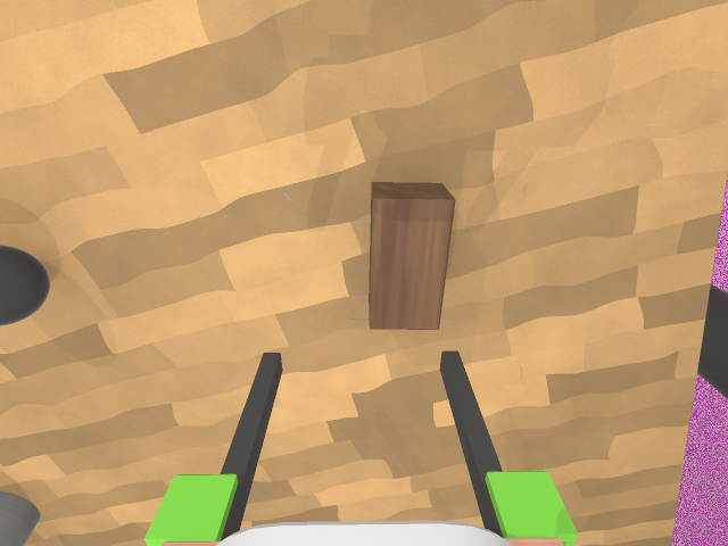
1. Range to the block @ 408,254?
163 millimeters
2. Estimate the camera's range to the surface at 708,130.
171 millimeters
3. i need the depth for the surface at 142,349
226 millimeters
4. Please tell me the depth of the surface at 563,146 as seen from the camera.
174 millimeters
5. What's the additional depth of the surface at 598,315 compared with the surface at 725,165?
37 millimeters
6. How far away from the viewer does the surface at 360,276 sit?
204 millimeters
